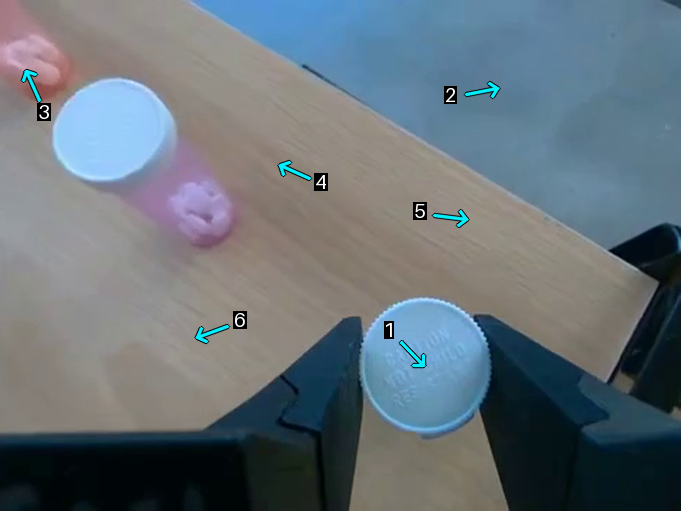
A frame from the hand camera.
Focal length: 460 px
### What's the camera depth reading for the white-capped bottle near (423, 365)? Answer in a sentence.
The white-capped bottle near (423, 365) has a depth from the camera of 9.0 cm.

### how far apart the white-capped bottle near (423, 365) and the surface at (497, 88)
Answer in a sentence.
Between the white-capped bottle near (423, 365) and the surface at (497, 88), the distance is 133.6 cm.

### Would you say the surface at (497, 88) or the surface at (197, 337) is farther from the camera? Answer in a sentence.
Of the surface at (497, 88) and the surface at (197, 337), the camera is farther from the surface at (497, 88).

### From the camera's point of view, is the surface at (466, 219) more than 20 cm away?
Nope.

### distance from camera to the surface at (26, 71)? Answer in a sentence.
The distance between the camera and the surface at (26, 71) comes out to 17.6 cm.

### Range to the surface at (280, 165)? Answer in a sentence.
The distance between the camera and the surface at (280, 165) comes out to 17.3 cm.

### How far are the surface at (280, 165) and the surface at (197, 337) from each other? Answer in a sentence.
The surface at (197, 337) lies at a distance from the surface at (280, 165) of about 6.7 cm.

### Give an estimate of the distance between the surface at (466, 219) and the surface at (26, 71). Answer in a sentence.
The direct distance between the surface at (466, 219) and the surface at (26, 71) works out to 16.9 cm.

